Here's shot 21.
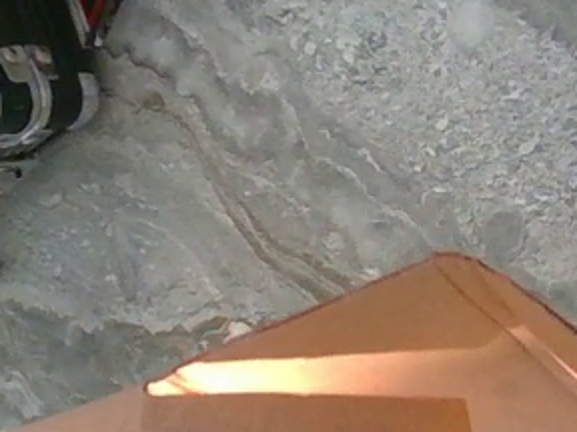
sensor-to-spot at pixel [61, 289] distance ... 31.6cm.
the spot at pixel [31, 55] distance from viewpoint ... 25.1cm.
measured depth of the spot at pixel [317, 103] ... 23.5cm.
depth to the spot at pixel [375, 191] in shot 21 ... 22.9cm.
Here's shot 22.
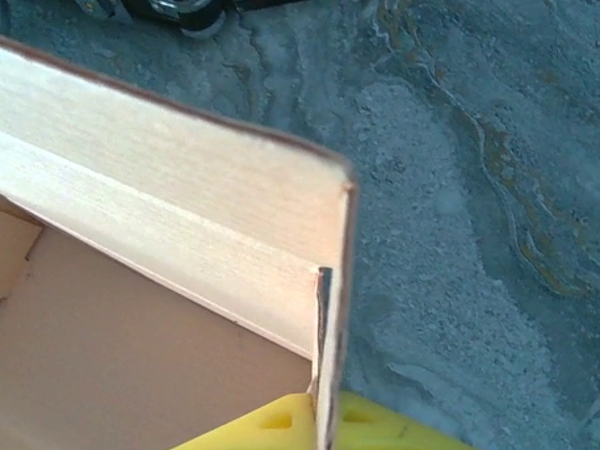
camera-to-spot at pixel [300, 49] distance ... 24.3cm.
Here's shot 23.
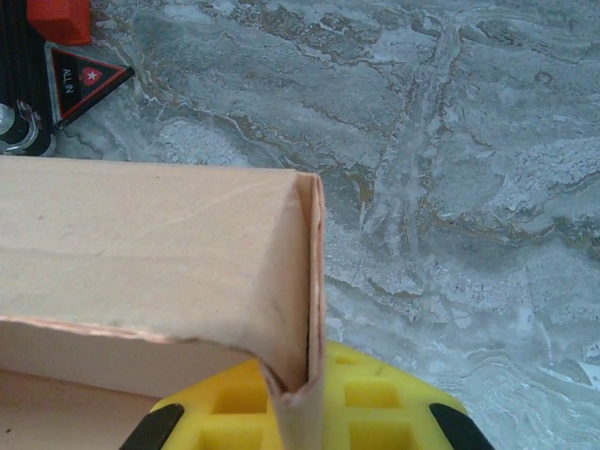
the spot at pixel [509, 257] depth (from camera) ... 27.1cm.
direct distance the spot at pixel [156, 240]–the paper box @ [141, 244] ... 0.3cm.
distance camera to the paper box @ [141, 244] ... 6.9cm.
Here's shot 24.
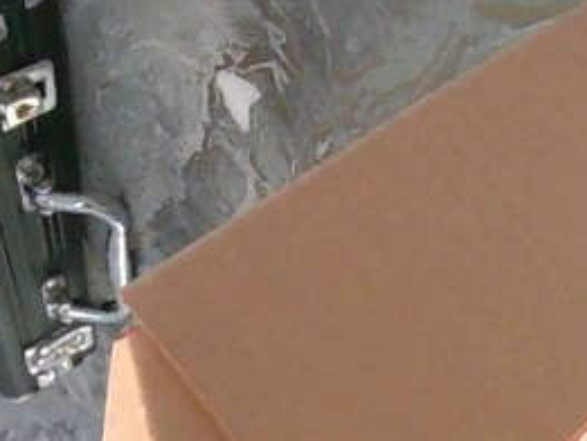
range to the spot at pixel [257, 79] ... 24.8cm.
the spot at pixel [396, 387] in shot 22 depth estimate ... 20.7cm.
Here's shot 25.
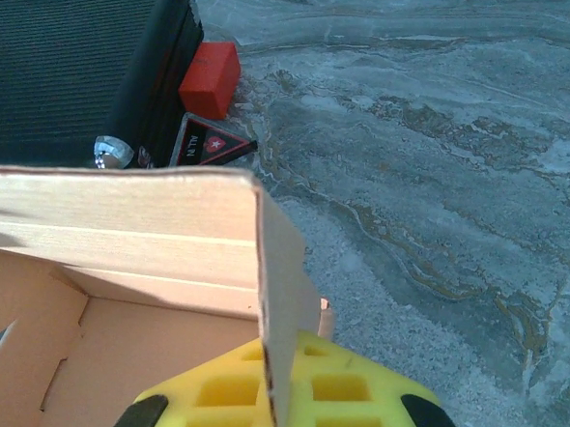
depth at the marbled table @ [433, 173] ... 24.8cm.
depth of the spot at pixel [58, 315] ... 19.8cm.
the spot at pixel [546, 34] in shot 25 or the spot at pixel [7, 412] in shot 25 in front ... The spot at pixel [7, 412] in shot 25.
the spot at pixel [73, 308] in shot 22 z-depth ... 21.4cm.
